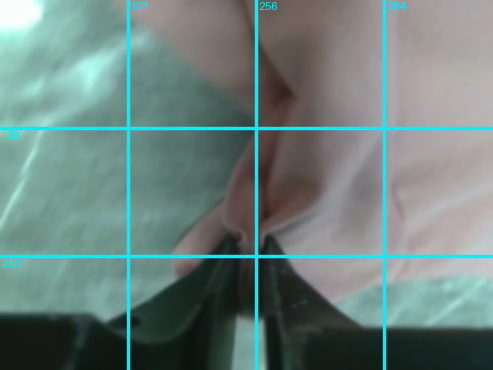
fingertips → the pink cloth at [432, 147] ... 9.3 centimetres.
